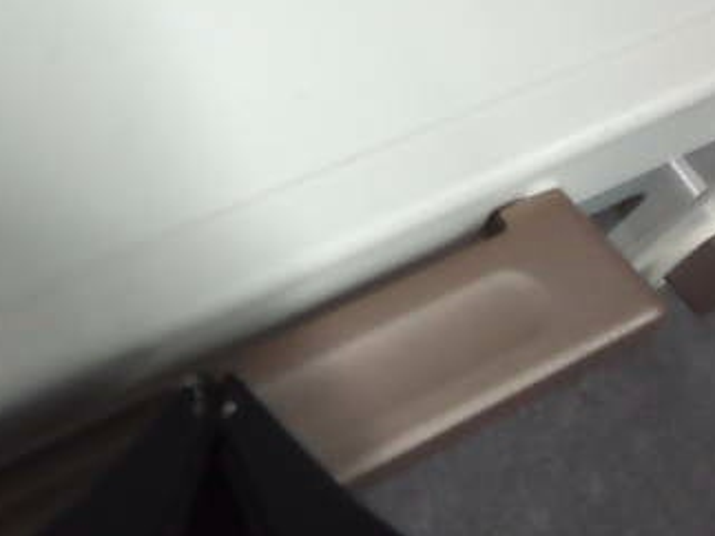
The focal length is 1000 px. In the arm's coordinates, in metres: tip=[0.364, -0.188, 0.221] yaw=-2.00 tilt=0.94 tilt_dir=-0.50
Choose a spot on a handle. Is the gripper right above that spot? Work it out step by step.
Handle: pixel (463, 342)
Where the gripper would land: (217, 462)
Error right in the image: about 0.038 m
Error up in the image: about 0.023 m
Image right, in the arm's axes = (cos(yaw), sin(yaw)) = (cos(-2.00), sin(-2.00)) = (-0.416, -0.909)
Image up, in the arm's axes = (-sin(yaw), cos(yaw)) = (0.909, -0.416)
Move = error right * image right + error up * image up = 0.038 * (-0.416, -0.909) + 0.023 * (0.909, -0.416) = (0.005, -0.044) m
New position = tip + move = (0.364, -0.188) + (0.005, -0.044) = (0.369, -0.232) m
Length of the move = sqrt(0.005^2 + (-0.044)^2) = 0.044 m
Lined up (within 0.02 m)? 0.044 >= 0.02, so no
